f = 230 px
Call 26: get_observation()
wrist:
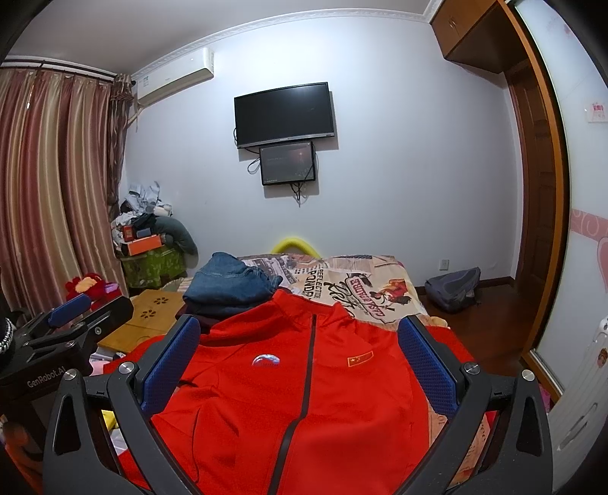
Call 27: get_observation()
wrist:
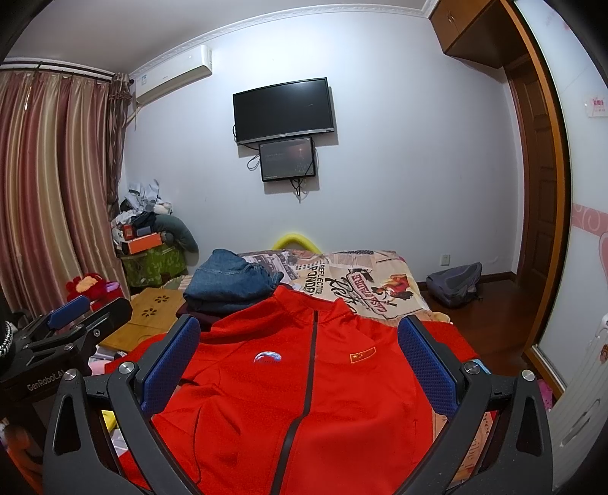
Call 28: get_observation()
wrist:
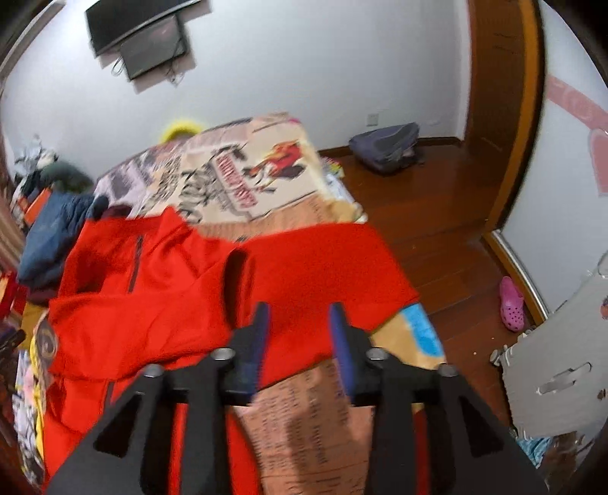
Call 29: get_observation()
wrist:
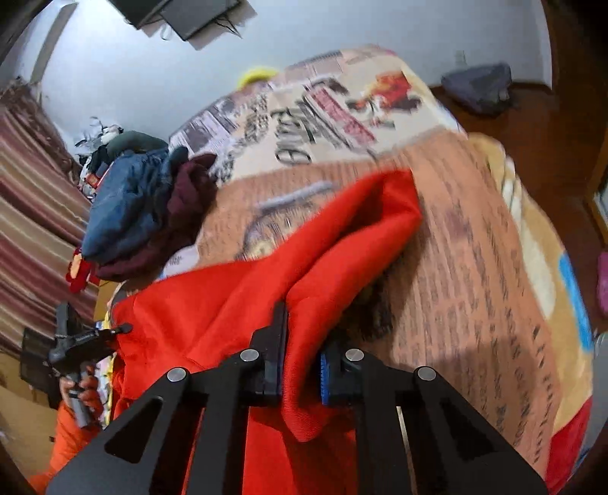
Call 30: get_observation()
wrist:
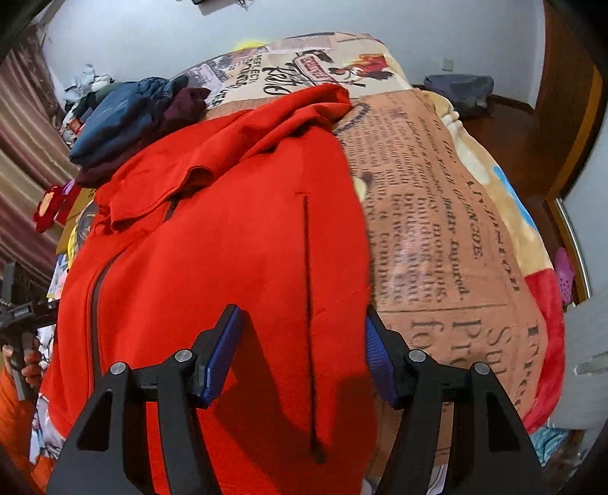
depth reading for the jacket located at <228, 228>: 0.15 m.
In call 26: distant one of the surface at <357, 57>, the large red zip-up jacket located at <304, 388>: The surface at <357, 57>.
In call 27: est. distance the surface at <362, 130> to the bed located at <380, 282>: 1.18 m.
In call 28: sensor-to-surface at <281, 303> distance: 0.23 m.
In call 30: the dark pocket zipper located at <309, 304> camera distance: 0.11 m.
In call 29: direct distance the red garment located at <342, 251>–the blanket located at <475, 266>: 0.10 m.
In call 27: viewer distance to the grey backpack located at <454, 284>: 1.39 m.
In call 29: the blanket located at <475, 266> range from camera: 0.13 m.
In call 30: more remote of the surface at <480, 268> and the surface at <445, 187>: The surface at <445, 187>.
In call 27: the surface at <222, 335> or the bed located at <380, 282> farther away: The bed located at <380, 282>.
